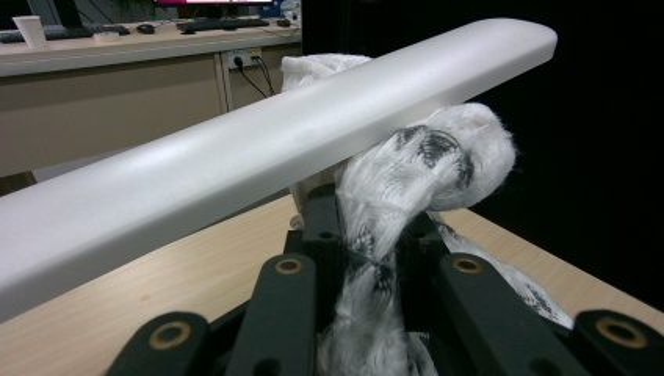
For this image, is the cloth at (407, 195) less than 2 in away from the camera? Yes or no? -> No
the depth at the light bar at (259, 148)? -> ~3.2 in
Need depth of point (54, 97) from the camera. -> ~49.1 in
Depth-wise, how much farther is point (525, 180) than point (390, 75)? -> ~40.1 in
Between the light bar at (259, 148) and point (180, 57), what's the distance? -> ~63.1 in
